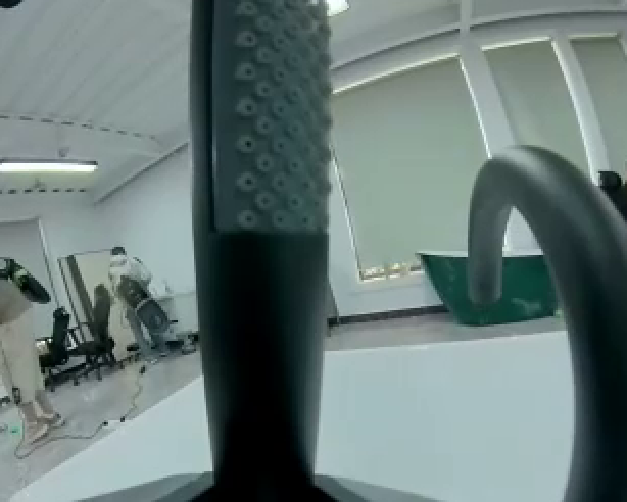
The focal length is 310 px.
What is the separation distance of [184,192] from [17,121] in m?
2.35

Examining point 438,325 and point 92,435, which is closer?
point 92,435

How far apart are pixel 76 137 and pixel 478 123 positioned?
14.562ft

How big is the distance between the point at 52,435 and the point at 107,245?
12.041 ft

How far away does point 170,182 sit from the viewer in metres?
4.35

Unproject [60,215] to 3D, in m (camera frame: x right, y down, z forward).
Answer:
(-4.068, -0.790, 4.130)

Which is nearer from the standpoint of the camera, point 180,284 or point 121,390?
point 121,390

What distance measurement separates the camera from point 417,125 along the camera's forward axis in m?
3.46

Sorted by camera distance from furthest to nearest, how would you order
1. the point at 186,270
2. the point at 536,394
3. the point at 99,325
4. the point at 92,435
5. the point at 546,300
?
the point at 186,270 → the point at 99,325 → the point at 546,300 → the point at 92,435 → the point at 536,394

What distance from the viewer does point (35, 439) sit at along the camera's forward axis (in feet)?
5.14

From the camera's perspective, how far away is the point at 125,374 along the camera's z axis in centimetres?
311.8

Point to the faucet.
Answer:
[589, 335]

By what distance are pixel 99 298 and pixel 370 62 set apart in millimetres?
4304

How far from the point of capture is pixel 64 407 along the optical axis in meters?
2.25

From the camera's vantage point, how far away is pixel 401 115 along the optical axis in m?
3.50

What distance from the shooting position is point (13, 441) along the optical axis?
1.51 metres

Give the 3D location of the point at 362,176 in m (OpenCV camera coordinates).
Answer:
(0.574, -0.874, 3.703)

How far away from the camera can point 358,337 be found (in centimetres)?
300.5
